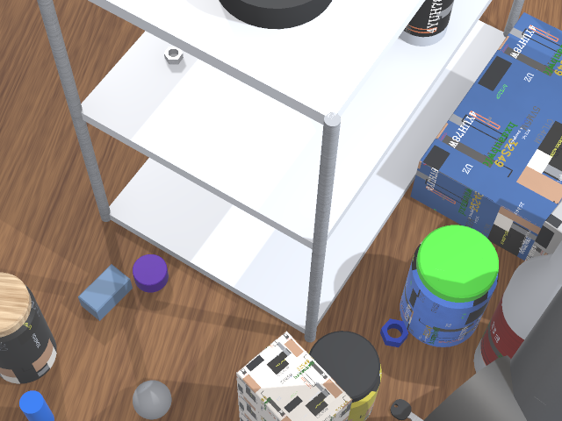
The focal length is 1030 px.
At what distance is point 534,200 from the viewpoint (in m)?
1.112

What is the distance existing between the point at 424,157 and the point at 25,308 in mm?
454

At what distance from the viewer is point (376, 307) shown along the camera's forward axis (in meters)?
1.136

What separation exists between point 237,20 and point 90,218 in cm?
46.3

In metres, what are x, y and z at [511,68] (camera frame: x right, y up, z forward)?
(0.267, 0.164, 1.195)

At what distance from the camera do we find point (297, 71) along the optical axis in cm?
76.7

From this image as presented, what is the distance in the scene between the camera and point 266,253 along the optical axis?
115.2 cm

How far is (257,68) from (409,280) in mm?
368

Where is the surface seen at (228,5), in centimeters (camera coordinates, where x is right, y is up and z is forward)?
(-4.0, 15.6, 78.5)

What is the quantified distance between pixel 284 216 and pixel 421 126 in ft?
1.158

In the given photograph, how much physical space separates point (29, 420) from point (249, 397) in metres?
0.250

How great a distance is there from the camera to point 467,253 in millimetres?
1024

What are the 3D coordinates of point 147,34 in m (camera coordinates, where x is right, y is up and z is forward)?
(-0.133, 0.177, 1.039)

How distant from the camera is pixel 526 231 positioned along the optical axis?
3.664ft

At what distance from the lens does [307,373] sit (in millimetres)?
916

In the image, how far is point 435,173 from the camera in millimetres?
1133

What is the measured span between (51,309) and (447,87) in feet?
1.770

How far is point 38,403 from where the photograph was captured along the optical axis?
40.08 inches
